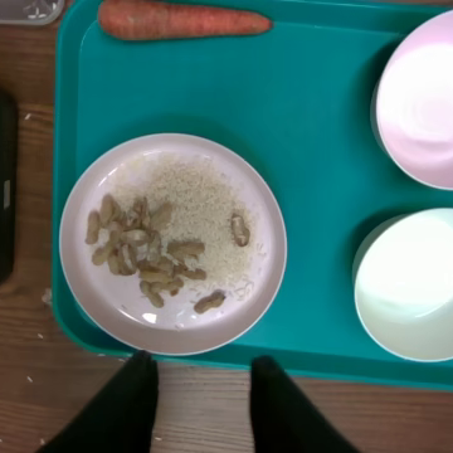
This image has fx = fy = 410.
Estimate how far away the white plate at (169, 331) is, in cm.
33.7
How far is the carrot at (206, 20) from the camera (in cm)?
30.2
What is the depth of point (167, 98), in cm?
33.0
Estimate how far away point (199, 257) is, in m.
0.340
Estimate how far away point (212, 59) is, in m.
0.323
